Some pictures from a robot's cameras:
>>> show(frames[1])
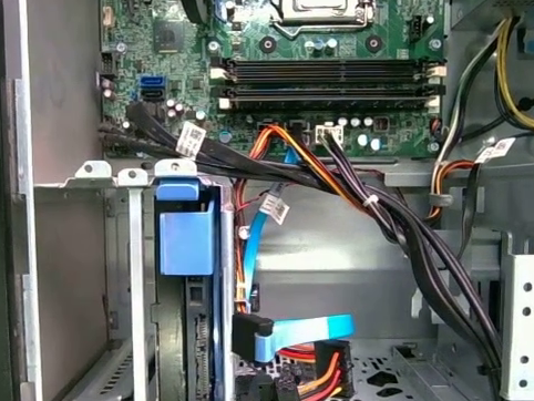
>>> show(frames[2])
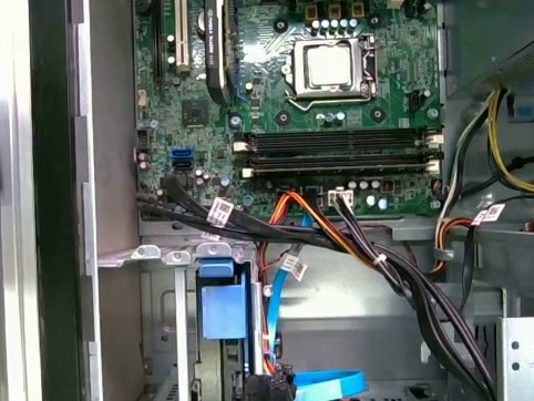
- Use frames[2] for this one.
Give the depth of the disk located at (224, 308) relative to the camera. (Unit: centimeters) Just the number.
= 21.4
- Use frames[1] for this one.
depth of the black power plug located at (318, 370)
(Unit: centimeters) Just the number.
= 18.6
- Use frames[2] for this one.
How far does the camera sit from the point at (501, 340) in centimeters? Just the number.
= 21.0
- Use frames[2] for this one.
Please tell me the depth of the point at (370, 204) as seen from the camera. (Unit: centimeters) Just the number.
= 35.0
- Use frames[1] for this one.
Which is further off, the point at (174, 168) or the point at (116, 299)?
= point at (116, 299)
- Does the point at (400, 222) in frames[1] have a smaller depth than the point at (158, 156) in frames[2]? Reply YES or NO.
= YES
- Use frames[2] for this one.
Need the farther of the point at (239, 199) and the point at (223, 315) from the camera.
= point at (239, 199)
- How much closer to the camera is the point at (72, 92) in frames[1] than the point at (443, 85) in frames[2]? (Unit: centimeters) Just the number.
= 10.8
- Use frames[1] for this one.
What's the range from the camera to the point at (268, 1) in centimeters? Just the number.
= 31.8
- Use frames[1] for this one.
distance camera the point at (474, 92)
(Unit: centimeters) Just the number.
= 33.1
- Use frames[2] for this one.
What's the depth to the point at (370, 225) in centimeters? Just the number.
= 36.3
